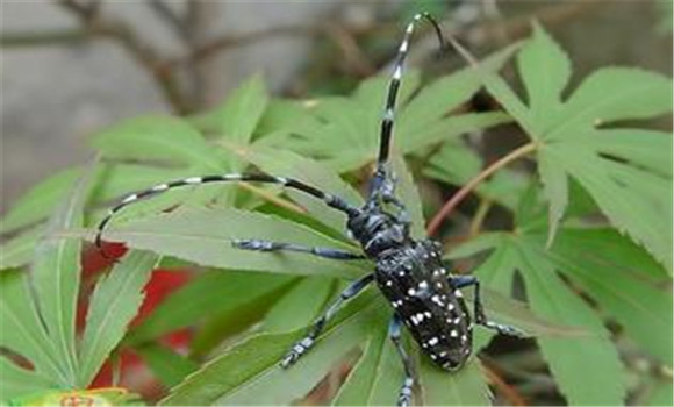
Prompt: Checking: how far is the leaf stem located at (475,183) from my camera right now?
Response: 32.0 cm

